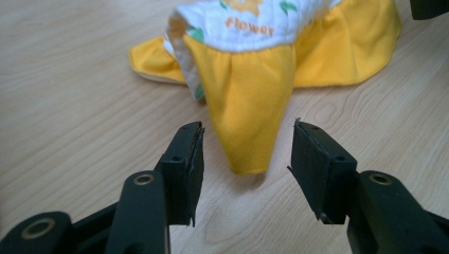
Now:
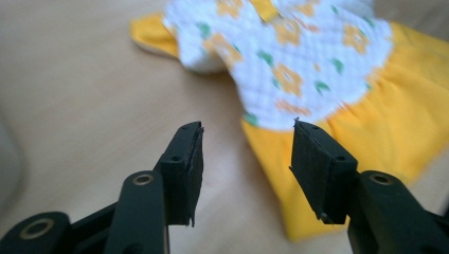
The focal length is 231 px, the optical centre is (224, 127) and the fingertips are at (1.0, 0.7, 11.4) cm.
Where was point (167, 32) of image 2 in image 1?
[172, 58]
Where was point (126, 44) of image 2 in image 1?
[129, 76]
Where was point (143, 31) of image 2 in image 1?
[145, 60]
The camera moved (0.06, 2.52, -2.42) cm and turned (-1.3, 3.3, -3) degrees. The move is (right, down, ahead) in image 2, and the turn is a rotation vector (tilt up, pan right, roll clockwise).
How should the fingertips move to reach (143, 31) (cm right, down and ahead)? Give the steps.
In image 1: (145, 60)
Lens distortion: small
Corrected for the turn = (145, 60) rotated by (1.3, -3.3, 3) degrees = (133, 48)
Parallax in y = 48 - 31 = 17 px
Pixels from centre = 48 - 127 = -79 px
Depth = (focal length * move down - pixels from centre * move ahead) / parallax = (231 * 2.52 - (-79) * (-2.42)) / 17 = (582.12 - 191.18) / 17 = 390.94 / 17 = 23.0 cm
Right of the camera = (x - centre x) * depth / focal length = (143 - 224) * 23.0 / 231 = -8.1 cm
Down from the camera = (y - centre y) * depth / focal length = (31 - 127) * 23.0 / 231 = -9.6 cm
From the fingertips = (right, down, depth) - fingertips = (-8.1, -9.6, 23.0) - (1.0, 0.7, 11.4) = (-9.1, -10.3, 11.6) cm
Is that point where the fingertips would close? no
